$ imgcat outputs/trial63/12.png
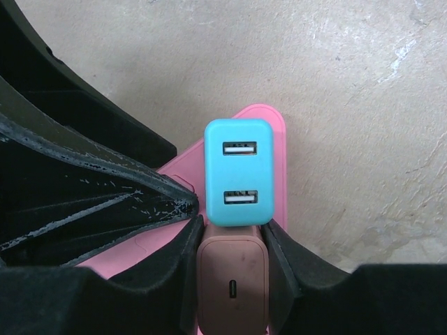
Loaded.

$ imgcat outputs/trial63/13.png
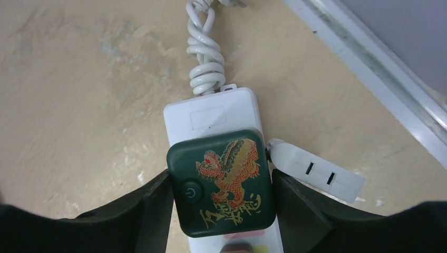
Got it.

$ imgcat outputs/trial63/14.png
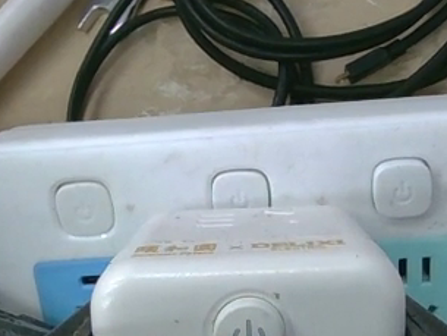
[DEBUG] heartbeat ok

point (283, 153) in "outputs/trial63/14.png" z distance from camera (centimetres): 17
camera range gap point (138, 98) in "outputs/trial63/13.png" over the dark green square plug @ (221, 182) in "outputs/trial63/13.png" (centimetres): 11
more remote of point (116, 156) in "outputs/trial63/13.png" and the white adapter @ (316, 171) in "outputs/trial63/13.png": point (116, 156) in "outputs/trial63/13.png"
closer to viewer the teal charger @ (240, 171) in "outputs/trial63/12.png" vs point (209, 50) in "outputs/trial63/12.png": teal charger @ (240, 171) in "outputs/trial63/12.png"
